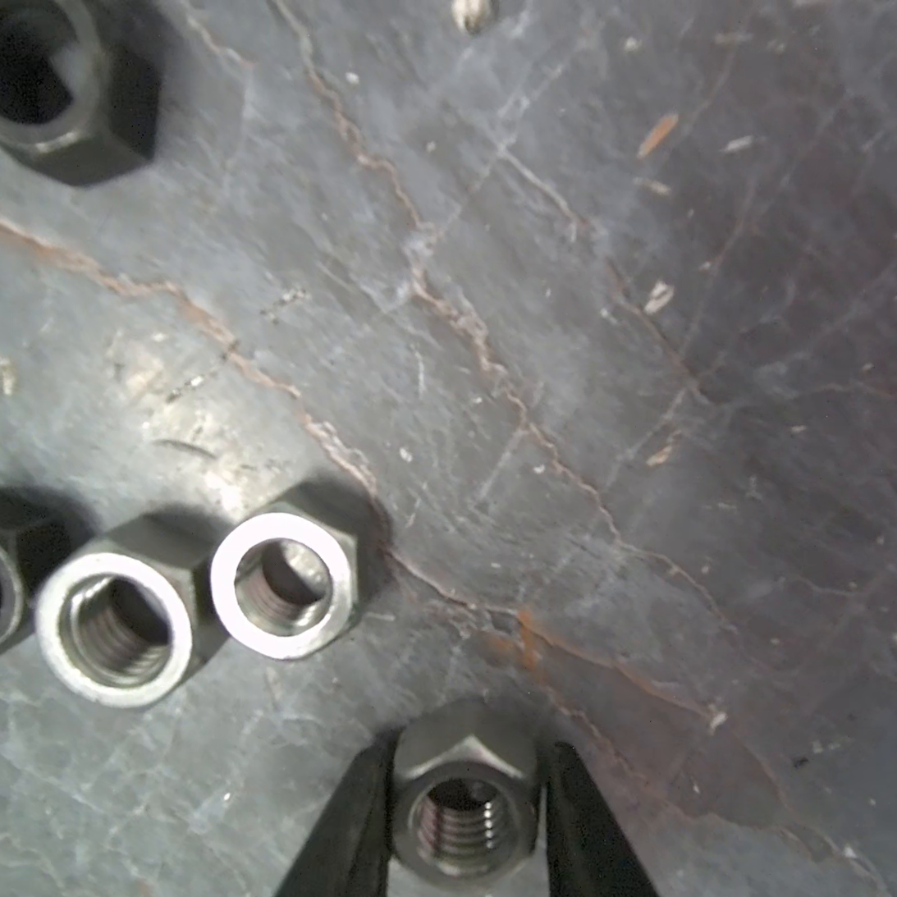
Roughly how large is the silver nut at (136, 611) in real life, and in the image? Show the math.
Actual size ≈ 2.3 cm
Edges: (82, 548), (190, 674)
Size in the image = √((190 − 82)² + (674 − 548)²) = 166 px
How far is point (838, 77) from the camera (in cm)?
8.0
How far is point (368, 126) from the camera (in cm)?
8.1
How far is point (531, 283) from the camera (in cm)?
8.4
